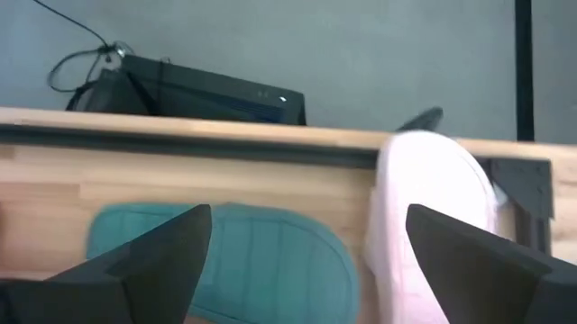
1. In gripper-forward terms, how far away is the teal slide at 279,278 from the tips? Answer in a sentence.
The axial distance from the jaws to the teal slide at 279,278 is 8.8cm.
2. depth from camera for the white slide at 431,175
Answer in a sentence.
The range from the camera to the white slide at 431,175 is 23.7cm.
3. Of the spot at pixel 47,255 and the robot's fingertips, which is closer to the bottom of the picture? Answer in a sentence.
The spot at pixel 47,255 is closer to the bottom edge than the robot's fingertips.
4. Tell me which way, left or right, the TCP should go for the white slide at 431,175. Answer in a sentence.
In the photo, the white slide at 431,175 is found to the right of the gripper.
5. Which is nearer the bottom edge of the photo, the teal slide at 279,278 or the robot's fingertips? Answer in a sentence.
The teal slide at 279,278 is nearer the bottom of the photo than the robot's fingertips.
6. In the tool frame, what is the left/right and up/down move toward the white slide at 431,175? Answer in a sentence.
The alignment correction needed for the white slide at 431,175 in the gripper's own frame is 10.8cm right and 3.8cm down.
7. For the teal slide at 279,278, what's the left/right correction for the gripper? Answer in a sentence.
Seen from the wrist camera, the teal slide at 279,278 is offset from the fingertips by 1.6cm left.
